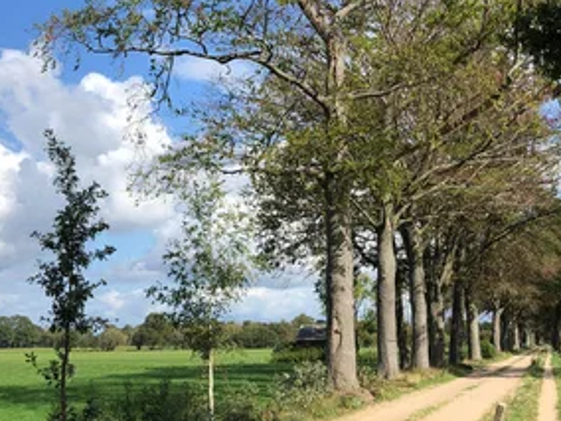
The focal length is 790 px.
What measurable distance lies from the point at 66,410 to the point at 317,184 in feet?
36.8

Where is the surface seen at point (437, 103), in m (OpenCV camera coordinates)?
(4.42, -3.00, 22.08)

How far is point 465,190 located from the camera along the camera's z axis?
27.1m

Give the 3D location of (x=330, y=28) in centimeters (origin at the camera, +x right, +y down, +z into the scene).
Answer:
(139, -494, 2152)

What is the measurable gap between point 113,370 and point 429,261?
26.1 m

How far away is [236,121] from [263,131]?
30.9 inches

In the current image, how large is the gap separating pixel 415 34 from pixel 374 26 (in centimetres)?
252

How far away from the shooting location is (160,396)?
14093mm

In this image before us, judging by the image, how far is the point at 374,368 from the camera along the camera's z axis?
106 feet

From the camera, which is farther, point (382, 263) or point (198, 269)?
point (382, 263)

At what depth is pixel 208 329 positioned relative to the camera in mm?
15911

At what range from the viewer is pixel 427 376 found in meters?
31.5

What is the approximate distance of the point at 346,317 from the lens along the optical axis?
71.1 feet

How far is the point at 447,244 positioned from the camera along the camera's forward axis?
42985 mm

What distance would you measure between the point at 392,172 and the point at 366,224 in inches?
392

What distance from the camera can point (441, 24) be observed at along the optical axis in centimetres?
2020

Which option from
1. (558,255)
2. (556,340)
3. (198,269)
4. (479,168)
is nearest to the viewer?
(198,269)

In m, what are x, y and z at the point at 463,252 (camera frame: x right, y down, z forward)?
(10.70, 2.42, 45.86)

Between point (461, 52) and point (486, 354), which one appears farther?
point (486, 354)

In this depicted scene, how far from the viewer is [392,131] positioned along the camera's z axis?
21498 mm

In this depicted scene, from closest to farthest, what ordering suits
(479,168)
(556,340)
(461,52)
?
(461,52) < (479,168) < (556,340)

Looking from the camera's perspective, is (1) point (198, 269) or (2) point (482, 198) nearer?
(1) point (198, 269)

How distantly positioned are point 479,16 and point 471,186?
8526mm
